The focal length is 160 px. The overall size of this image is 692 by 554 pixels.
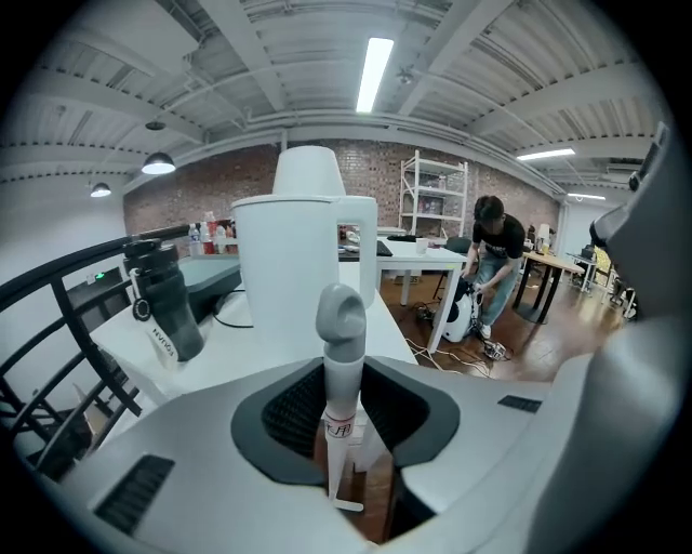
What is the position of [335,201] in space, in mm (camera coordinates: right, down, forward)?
(-11, -92, 197)

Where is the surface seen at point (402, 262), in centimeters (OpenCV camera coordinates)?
(31.4, -6.3, 84.3)

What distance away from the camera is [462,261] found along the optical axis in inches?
33.67

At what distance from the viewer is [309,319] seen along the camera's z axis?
20.6 centimetres

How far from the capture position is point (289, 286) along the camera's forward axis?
0.185m

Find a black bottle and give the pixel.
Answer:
(163, 297)

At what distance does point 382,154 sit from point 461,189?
195.0 centimetres

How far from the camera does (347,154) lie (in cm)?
266.0

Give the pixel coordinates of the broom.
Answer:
(343, 346)

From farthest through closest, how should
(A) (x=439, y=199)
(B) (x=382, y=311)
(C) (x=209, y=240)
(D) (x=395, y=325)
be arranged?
(A) (x=439, y=199)
(C) (x=209, y=240)
(B) (x=382, y=311)
(D) (x=395, y=325)

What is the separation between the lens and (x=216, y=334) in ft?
0.839

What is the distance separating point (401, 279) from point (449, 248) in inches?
38.03

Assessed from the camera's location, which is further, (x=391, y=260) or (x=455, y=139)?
(x=455, y=139)

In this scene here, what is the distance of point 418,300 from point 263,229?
6.867 feet

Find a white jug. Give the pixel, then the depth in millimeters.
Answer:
(293, 269), 181 millimeters

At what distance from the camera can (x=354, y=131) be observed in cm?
248.3

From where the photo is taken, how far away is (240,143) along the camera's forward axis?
7.582 feet

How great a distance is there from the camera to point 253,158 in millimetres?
2486

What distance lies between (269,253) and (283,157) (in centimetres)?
28.7

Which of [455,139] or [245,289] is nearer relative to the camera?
[245,289]
